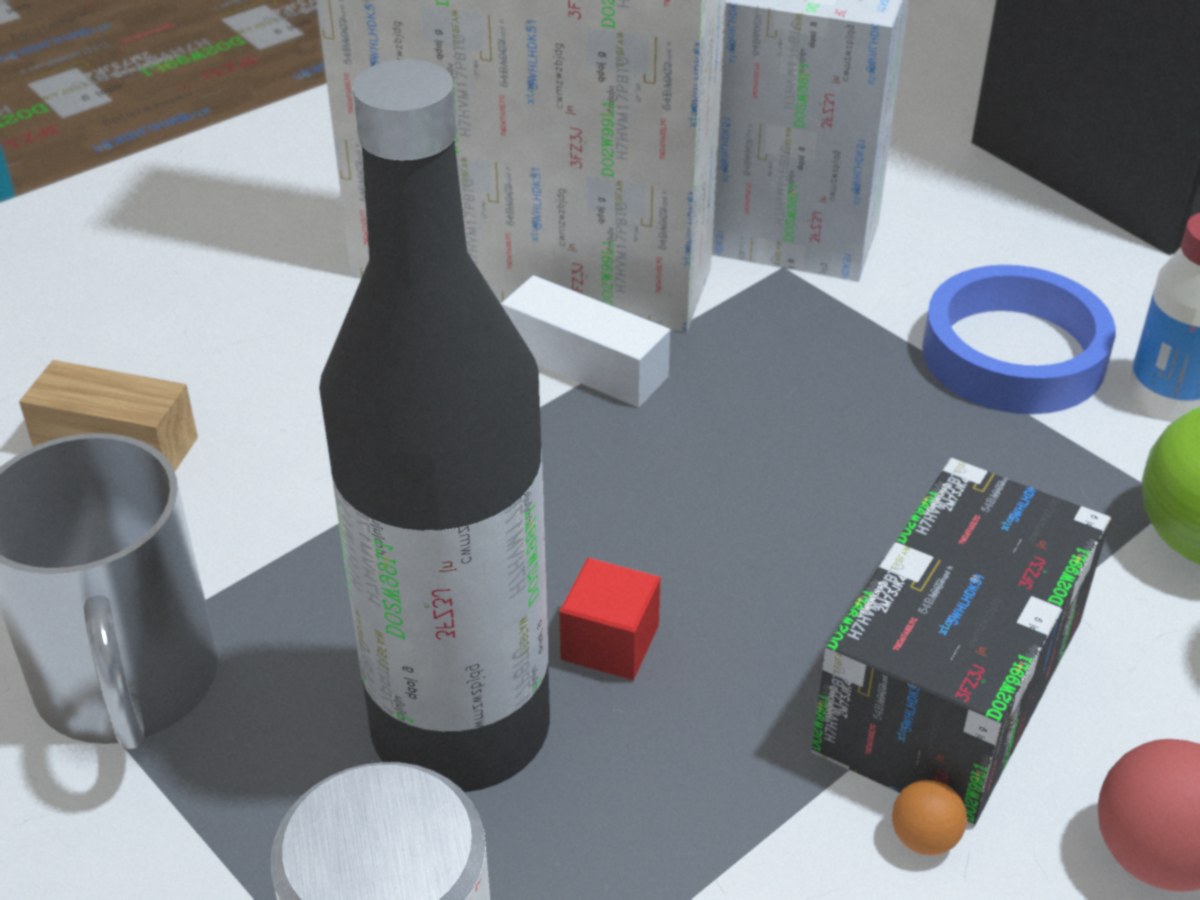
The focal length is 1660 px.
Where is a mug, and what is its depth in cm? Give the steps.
Position in the image: (105, 598)
Opposite edges: (63, 437), (136, 746)
Size in pixels = √((136 - 63)² + (746 - 437)²) = 318 px
Physical size ≈ 13.1 cm
Depth = focal length × physical size / size in pixels = 1660 × 13.1 / 318 = 68.4 cm
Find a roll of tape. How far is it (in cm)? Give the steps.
Position in the image: (1012, 378)
Opposite edges: (926, 324), (1110, 354)
Size in pixels = √((1110 - 926)² + (354 - 324)²) = 186 px
Physical size ≈ 9.3 cm
Depth = focal length × physical size / size in pixels = 1660 × 9.3 / 186 = 83.0 cm
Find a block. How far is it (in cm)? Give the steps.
Position in the image: (109, 408)
Opposite edges: (20, 399), (196, 430)
Size in pixels = √((196 - 20)² + (430 - 399)²) = 179 px
Physical size ≈ 8.3 cm
Depth = focal length × physical size / size in pixels = 1660 × 8.3 / 179 = 77.0 cm
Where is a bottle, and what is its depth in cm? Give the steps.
Position in the image: (436, 461)
Opposite edges: (325, 430), (540, 422)
Size in pixels = √((540 - 325)² + (430 - 422)²) = 215 px
Physical size ≈ 7.3 cm
Depth = focal length × physical size / size in pixels = 1660 × 7.3 / 215 = 56.4 cm
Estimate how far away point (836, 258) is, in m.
0.922
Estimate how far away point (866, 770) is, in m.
0.673
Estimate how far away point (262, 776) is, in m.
0.678
